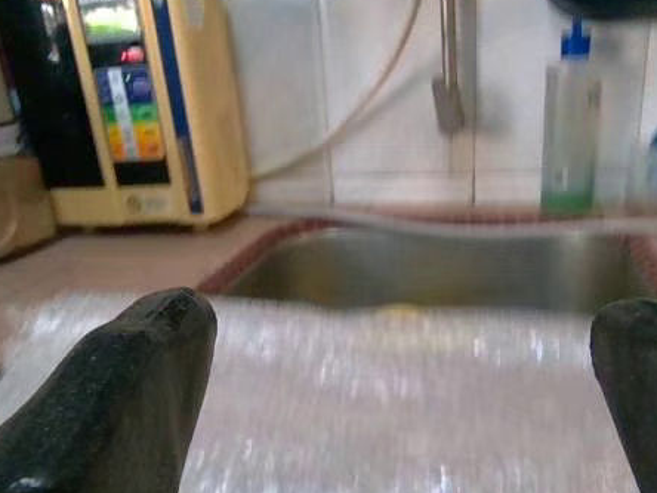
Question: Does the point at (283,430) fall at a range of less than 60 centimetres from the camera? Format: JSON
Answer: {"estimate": true}

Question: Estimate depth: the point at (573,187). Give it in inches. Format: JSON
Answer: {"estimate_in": 26.5}

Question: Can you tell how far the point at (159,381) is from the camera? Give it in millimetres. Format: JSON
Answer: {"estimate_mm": 77}

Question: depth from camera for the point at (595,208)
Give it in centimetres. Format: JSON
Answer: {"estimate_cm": 70.1}

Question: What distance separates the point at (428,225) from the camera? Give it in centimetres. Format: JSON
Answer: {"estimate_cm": 70.1}

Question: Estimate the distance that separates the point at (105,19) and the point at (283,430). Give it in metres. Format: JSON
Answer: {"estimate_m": 0.525}

